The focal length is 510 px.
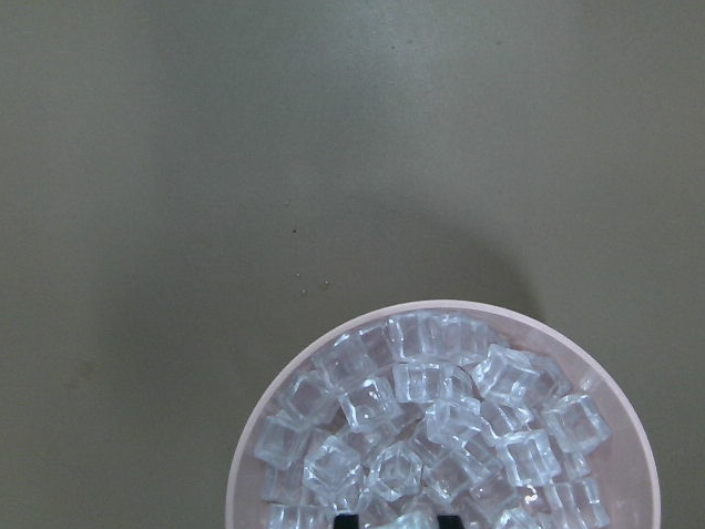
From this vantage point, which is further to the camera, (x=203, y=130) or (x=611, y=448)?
(x=203, y=130)

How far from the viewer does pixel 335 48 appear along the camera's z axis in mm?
323

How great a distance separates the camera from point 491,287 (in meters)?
0.332

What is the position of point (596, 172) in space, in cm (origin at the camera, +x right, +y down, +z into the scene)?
(15.6, -5.9, 32.7)

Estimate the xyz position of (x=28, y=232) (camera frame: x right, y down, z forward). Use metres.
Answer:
(-0.208, -0.021, 0.329)

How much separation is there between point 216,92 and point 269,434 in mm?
211

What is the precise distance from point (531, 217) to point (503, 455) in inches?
5.76

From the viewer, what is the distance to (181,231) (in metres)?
0.329

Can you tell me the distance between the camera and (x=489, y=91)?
325 mm

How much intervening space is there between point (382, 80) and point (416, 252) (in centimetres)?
11.1

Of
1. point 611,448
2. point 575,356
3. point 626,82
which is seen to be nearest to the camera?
point 575,356

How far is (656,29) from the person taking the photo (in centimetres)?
32.2

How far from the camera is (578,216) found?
1.077 feet

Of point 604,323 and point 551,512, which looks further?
point 604,323

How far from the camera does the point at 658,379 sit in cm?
33.3

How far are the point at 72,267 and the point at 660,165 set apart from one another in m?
0.382

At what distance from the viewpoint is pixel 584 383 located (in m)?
0.252

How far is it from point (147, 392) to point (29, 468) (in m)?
0.095

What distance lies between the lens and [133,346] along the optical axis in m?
0.333

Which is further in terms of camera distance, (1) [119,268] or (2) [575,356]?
(1) [119,268]

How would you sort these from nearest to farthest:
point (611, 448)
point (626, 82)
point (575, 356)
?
point (575, 356)
point (611, 448)
point (626, 82)

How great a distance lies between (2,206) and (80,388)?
5.01 inches

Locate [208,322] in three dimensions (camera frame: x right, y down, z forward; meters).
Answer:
(-0.093, 0.037, 0.332)
